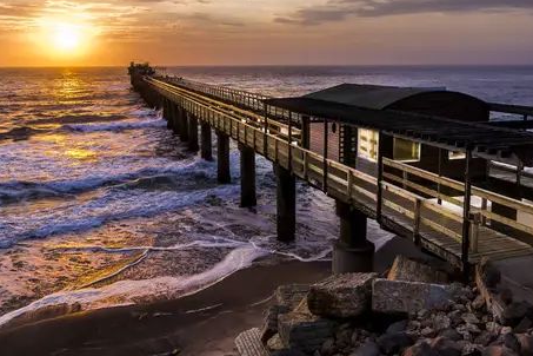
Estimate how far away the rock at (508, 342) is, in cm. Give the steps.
Endpoints: (494, 341), (519, 350)
Physical span ≈ 31.8 cm
Span in pixels = √((519 − 494)² + (350 − 341)²) = 27 px
Focal length ≈ 510 px
Distance from the camera = focal length × physical span ÷ span in pixels = 510 × 31.8 ÷ 27 = 600.7 cm
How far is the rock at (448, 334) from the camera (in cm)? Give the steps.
Endpoints: (438, 332), (461, 339)
Physical span ≈ 31.2 cm
Span in pixels = √((461 − 438)² + (339 − 332)²) = 24 px
Distance from the camera = focal length × physical span ÷ span in pixels = 510 × 31.2 ÷ 24 = 663.0 cm
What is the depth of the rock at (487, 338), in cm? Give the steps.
Endpoints: (477, 344), (493, 332)
Physical span ≈ 25.0 cm
Span in pixels = √((493 − 477)² + (344 − 332)²) = 20 px
Distance from the camera = focal length × physical span ÷ span in pixels = 510 × 25.0 ÷ 20 = 637.5 cm
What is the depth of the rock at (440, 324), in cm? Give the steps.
Endpoints: (430, 322), (451, 322)
Physical span ≈ 29.2 cm
Span in pixels = 451 − 430 = 21 px
Distance from the camera = focal length × physical span ÷ span in pixels = 510 × 29.2 ÷ 21 = 709.1 cm
